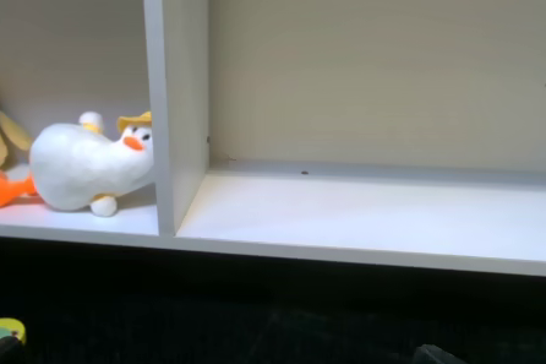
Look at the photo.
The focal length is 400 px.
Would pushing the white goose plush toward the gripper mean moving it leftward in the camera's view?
no

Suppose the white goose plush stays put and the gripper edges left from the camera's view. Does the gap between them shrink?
yes

